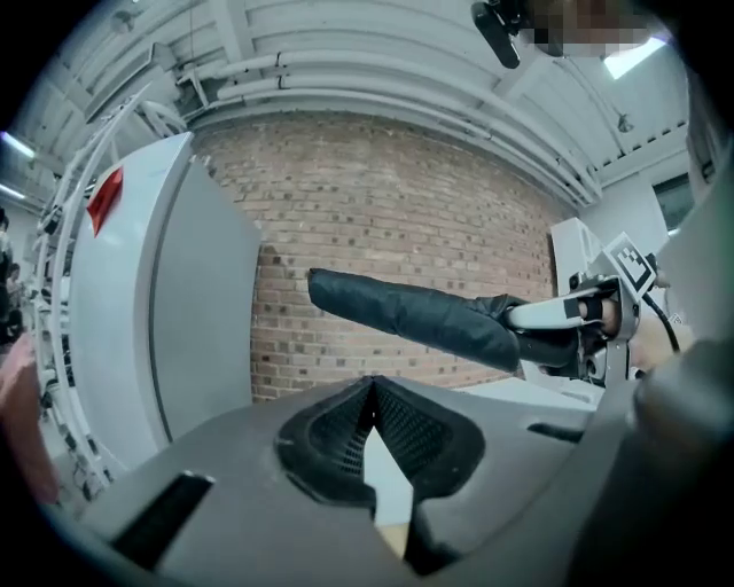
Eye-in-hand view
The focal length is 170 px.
[request] How long would a straight line from the point at (524, 292) to the point at (279, 382) be (cm)? Format: JSON
[reply] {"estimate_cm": 162.9}
[request] How long would a straight line from the point at (447, 161) to the point at (298, 242) be (cm)? Format: JSON
[reply] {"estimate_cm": 112.2}
[request] How long would a straight line from the point at (406, 397) to the point at (249, 179) be (cm)? Format: JSON
[reply] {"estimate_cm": 119.8}
[request] Identify whichever of the point at (524, 292) and the point at (279, 382) lies farther from the camera. Format: JSON
[reply] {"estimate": "point at (524, 292)"}
[request] Compute the depth of the point at (375, 134) in camera coordinates. (in cm) Format: JSON
[reply] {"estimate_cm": 89.8}
[request] Which is farther out, the point at (447, 161) or the point at (298, 242)? Format: JSON
[reply] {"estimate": "point at (447, 161)"}
[request] distance camera the point at (249, 179)
(in cm) Format: JSON
[reply] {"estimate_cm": 76.5}
